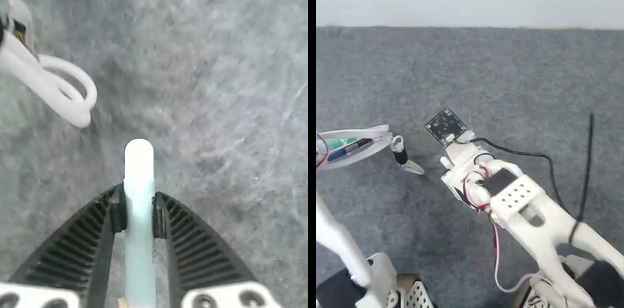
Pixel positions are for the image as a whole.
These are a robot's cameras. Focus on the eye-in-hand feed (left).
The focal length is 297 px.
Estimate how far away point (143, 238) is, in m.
0.127
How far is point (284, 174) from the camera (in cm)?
18.5
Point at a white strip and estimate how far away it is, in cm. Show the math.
Position in the image: (138, 163)
Endpoints: (127, 223), (152, 223)
Size in the image = 152 - 127 = 25 px
Physical size ≈ 1.1 cm
Depth = focal length * physical size / size in the image = 297 * 1.1 / 25 = 13.1 cm
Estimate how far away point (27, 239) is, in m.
0.174
